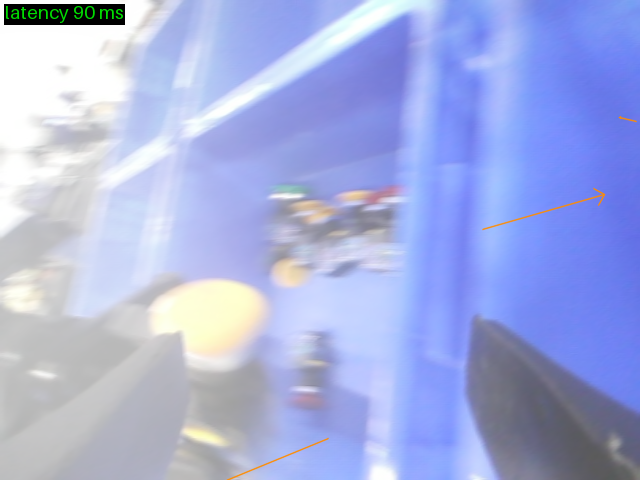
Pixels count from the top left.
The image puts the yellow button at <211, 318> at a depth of 0.197 m.
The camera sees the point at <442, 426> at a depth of 0.251 m.
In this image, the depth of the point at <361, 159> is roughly 0.541 m.
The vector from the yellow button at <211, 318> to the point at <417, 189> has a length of 0.129 m.
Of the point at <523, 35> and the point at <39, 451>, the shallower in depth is the point at <39, 451>.
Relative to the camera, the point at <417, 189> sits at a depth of 0.262 m.
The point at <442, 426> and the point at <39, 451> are 0.220 m apart.
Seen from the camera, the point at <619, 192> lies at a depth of 0.268 m.
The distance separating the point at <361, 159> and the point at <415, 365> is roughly 0.330 m.
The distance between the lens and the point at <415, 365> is 0.244 m.
